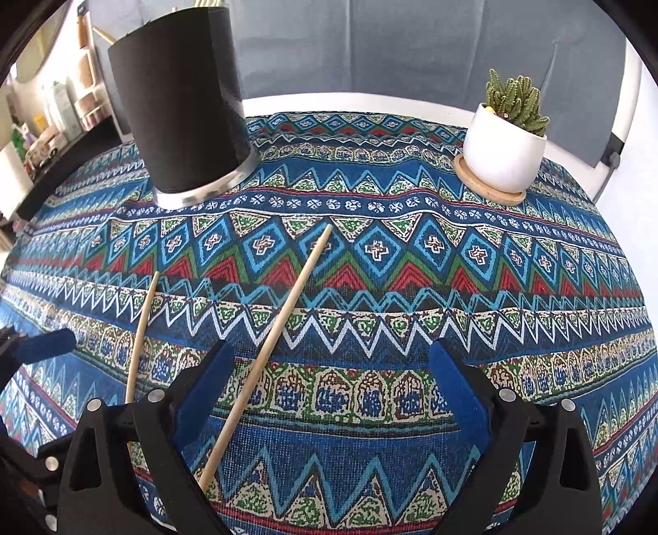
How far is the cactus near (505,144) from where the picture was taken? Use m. approximately 0.148 m
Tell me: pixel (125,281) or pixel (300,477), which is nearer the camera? pixel (300,477)
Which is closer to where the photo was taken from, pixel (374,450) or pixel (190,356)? pixel (374,450)
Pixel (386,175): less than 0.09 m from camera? no
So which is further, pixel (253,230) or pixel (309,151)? pixel (309,151)
